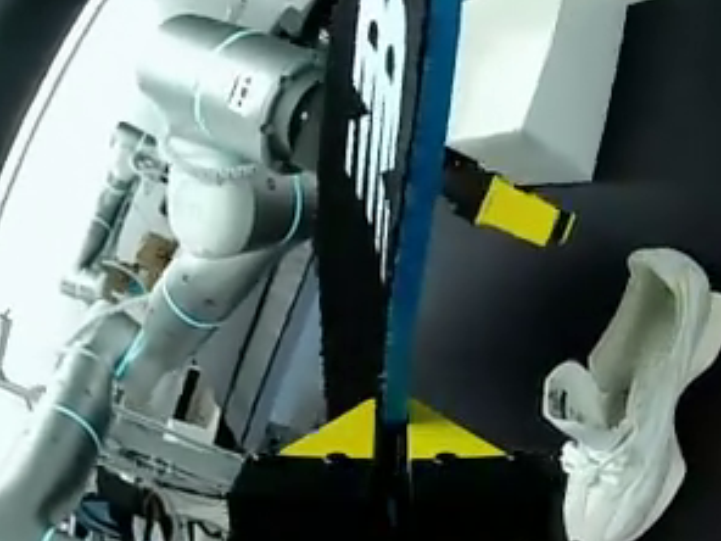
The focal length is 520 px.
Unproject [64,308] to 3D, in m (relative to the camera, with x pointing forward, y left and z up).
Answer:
(4.221, 2.766, -0.416)

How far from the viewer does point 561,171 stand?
2.014 ft

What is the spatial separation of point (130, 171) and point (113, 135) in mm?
152

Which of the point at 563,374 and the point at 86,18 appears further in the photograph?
the point at 86,18

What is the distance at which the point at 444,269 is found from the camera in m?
0.826

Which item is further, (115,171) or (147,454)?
(147,454)

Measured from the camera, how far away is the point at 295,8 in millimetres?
3528

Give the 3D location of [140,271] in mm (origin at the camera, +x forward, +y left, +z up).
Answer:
(4283, 1968, -47)

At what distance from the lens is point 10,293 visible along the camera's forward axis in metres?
4.022

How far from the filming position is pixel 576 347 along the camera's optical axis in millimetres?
549

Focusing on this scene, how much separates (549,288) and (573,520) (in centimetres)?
29.9

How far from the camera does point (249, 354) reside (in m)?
1.517

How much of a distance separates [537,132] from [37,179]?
4769 millimetres

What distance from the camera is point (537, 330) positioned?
1.997ft

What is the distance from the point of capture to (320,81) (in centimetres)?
33.4

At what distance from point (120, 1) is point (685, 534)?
17.405 feet

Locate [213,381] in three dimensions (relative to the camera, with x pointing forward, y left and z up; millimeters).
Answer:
(1750, 525, -401)

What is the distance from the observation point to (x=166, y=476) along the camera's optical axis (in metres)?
2.037

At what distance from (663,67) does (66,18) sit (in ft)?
16.285

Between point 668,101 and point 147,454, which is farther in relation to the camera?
point 147,454

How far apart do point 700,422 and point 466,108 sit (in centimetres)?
48.9

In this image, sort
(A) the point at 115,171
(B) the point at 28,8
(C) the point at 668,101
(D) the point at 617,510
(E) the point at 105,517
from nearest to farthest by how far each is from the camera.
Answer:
(D) the point at 617,510
(C) the point at 668,101
(A) the point at 115,171
(E) the point at 105,517
(B) the point at 28,8

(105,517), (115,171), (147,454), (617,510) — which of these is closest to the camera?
(617,510)
